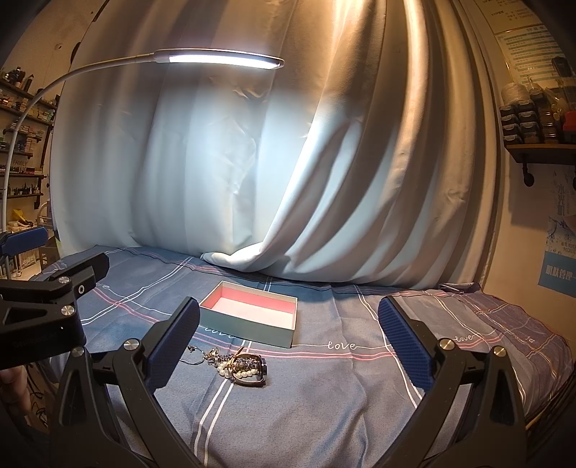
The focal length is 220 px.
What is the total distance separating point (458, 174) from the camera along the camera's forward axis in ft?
2.064

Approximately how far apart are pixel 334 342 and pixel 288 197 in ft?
1.172

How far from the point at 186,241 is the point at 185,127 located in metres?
0.410

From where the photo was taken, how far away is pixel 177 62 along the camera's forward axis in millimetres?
242

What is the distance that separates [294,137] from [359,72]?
0.265 m

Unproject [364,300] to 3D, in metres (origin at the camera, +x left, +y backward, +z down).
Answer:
(-0.246, -0.656, 0.216)

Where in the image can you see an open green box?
(248,315)

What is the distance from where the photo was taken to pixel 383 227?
0.640 meters

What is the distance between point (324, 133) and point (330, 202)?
179 mm

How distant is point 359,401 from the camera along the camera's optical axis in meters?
0.248

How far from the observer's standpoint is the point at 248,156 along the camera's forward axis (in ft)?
2.140

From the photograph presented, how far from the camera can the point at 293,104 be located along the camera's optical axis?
1.811 ft

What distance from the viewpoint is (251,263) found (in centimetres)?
63.7

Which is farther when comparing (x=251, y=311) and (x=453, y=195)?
(x=453, y=195)

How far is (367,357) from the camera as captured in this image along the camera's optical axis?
37.8cm

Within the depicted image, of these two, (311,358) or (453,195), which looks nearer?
(311,358)

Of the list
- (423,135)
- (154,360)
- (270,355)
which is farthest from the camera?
(423,135)

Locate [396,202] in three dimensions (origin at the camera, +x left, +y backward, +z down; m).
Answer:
(-0.329, -0.609, -0.090)
